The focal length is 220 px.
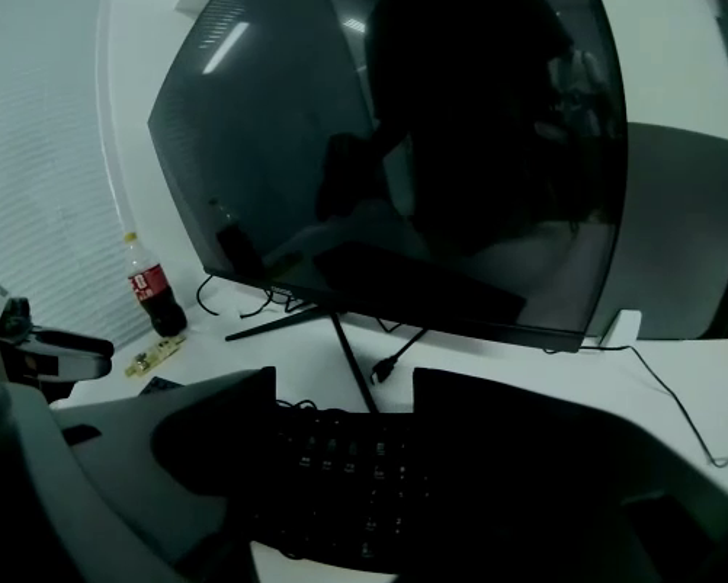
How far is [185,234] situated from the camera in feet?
1.68

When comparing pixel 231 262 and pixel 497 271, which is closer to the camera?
pixel 497 271

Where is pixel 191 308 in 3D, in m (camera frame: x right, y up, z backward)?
(-0.489, -0.061, -0.521)

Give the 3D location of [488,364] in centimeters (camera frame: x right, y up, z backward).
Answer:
(15.4, -9.1, -25.3)

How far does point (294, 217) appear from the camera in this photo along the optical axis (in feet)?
0.63

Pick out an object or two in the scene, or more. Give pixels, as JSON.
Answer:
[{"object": "keyboard", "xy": [346, 483]}]

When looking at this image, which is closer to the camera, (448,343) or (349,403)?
(349,403)

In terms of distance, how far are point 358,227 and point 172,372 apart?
41.7 centimetres

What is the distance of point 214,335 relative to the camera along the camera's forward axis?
39.7 centimetres

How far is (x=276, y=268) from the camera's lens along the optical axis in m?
0.26

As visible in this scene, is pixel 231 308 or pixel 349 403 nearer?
pixel 349 403

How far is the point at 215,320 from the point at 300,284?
1.114 ft

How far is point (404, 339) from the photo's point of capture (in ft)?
1.05

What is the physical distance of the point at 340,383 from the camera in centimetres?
27.0

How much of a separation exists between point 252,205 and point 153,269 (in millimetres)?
355

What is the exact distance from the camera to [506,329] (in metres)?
0.15

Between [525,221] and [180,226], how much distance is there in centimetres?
75.1

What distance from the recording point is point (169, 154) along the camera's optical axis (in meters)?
0.25
